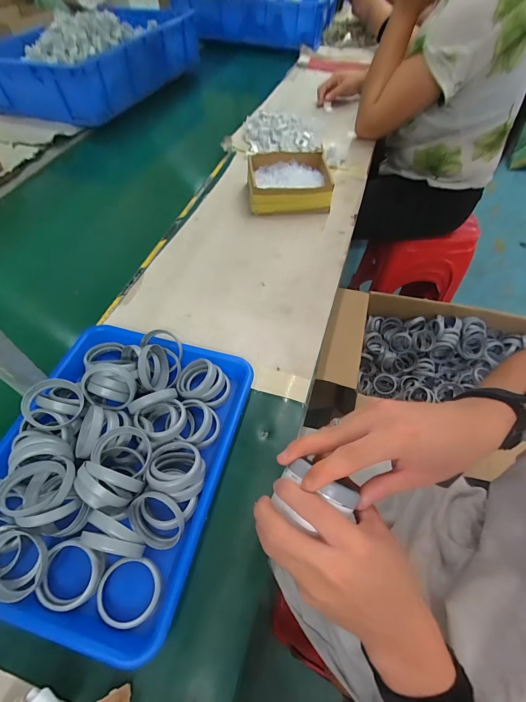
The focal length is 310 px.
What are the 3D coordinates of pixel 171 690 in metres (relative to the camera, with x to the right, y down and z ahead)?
(-0.078, 0.290, 0.218)

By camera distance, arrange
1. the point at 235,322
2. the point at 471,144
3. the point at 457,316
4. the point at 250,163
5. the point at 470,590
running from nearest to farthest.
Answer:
the point at 470,590 → the point at 235,322 → the point at 250,163 → the point at 471,144 → the point at 457,316

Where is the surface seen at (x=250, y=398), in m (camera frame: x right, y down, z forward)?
(-0.017, 0.067, 0.394)

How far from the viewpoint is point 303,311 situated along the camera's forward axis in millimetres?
496

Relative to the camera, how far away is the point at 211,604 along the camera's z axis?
26.1 centimetres

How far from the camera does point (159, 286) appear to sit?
1.725 feet

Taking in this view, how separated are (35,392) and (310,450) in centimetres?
30.6

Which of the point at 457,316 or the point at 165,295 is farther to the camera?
the point at 457,316

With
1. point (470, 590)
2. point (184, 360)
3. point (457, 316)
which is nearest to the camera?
point (470, 590)

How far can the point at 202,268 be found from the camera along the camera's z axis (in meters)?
0.561

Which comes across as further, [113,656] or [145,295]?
[145,295]

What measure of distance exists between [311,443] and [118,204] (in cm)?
108.1

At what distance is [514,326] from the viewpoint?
2.794 ft

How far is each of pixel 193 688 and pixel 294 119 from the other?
95.4 centimetres

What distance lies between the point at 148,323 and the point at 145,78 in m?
0.871

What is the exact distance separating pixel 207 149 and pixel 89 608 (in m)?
1.269

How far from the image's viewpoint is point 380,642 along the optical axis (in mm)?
181

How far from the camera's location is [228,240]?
0.599 meters

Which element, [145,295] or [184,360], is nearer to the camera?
[184,360]

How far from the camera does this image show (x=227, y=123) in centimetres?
115.7

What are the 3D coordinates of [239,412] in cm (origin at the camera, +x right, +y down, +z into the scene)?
(-3.1, 8.3, 38.2)

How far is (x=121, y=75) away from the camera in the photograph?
0.893 m

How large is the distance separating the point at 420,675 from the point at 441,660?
1.7 centimetres
